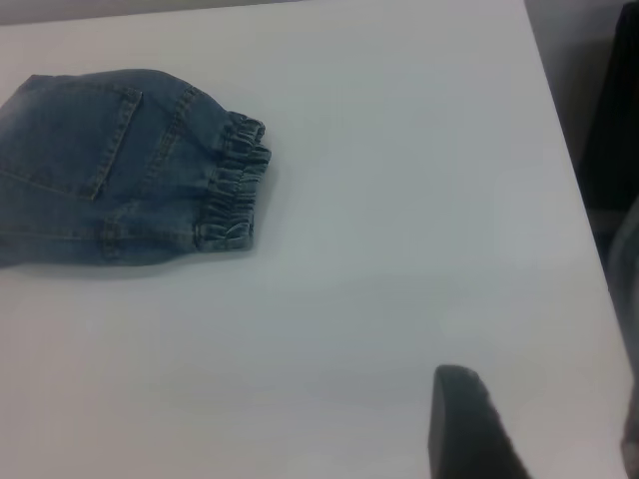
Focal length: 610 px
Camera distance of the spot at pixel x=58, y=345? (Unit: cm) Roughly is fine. approx. 48 cm
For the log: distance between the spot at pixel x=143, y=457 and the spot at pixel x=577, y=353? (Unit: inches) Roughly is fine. approx. 12 in
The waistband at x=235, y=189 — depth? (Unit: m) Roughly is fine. approx. 0.51 m
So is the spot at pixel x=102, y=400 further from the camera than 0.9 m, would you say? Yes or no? no
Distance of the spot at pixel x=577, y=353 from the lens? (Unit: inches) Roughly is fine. approx. 17 in
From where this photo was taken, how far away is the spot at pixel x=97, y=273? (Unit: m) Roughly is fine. approx. 0.51 m
